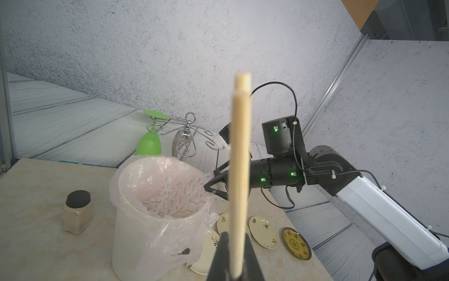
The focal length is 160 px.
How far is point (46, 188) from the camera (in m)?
0.456
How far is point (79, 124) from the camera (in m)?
0.524
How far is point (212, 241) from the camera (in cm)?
55.0
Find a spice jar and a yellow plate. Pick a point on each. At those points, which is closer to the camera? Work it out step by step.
Spice jar: at (77, 209), depth ≈ 37.1 cm
Yellow plate: at (295, 242), depth ≈ 73.0 cm
Compare the depths: 37.1 < 73.0
Closer to the camera: spice jar
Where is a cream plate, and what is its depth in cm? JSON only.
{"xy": [264, 232], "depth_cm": 70.0}
